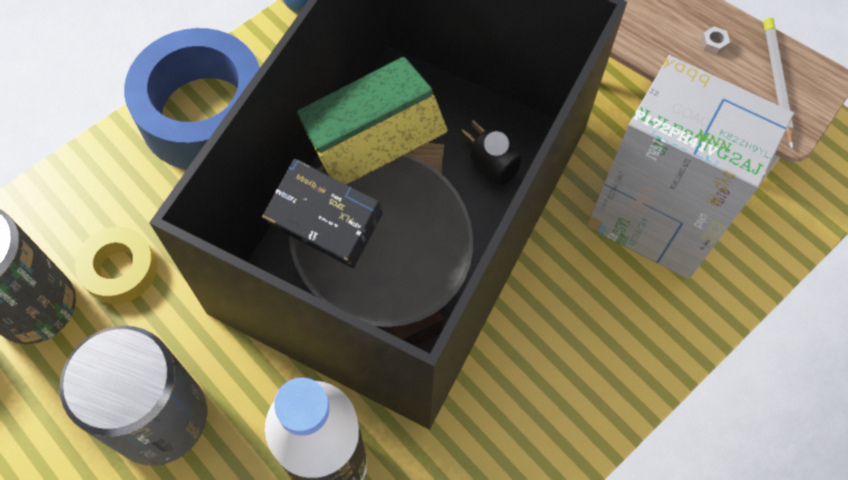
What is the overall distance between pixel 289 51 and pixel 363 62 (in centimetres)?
15.8

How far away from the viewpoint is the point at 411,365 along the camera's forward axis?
0.544 m

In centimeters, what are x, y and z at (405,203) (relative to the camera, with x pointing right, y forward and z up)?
(-1.5, 70.4, 2.9)

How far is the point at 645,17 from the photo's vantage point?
753 mm

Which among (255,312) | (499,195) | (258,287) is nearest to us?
(258,287)

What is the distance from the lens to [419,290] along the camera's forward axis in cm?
68.4

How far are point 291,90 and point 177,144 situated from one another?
127 millimetres

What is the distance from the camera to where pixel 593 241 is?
2.434 ft

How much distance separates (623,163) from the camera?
2.102 feet

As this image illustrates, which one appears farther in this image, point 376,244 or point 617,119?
point 617,119

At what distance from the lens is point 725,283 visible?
727 millimetres

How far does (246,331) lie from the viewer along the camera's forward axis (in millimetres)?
694

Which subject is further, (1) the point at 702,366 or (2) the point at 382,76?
(1) the point at 702,366

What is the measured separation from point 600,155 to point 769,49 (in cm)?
16.0

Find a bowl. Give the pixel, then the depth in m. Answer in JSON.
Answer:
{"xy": [399, 249], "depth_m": 0.701}

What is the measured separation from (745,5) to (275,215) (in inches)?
67.80

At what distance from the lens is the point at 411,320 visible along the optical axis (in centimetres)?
63.9

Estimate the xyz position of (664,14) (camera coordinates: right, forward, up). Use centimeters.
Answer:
(20.3, 75.5, 19.0)
